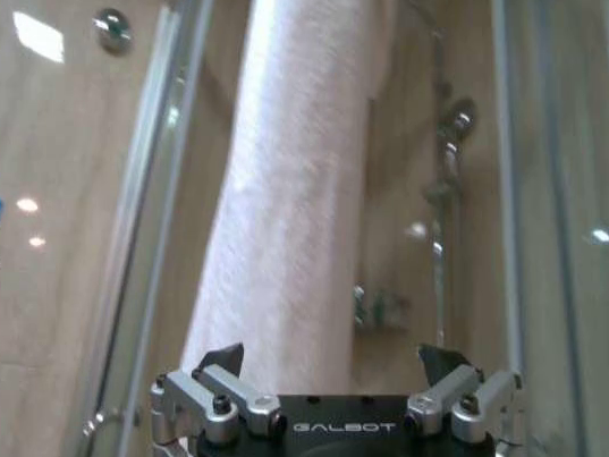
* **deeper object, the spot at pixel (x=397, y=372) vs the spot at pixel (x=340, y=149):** The spot at pixel (x=397, y=372)
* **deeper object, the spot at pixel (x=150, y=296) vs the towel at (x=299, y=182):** The spot at pixel (x=150, y=296)
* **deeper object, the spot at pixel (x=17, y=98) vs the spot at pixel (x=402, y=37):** The spot at pixel (x=402, y=37)
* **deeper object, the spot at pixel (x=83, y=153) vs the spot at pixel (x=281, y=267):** The spot at pixel (x=83, y=153)
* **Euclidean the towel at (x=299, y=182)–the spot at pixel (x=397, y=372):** 37 inches
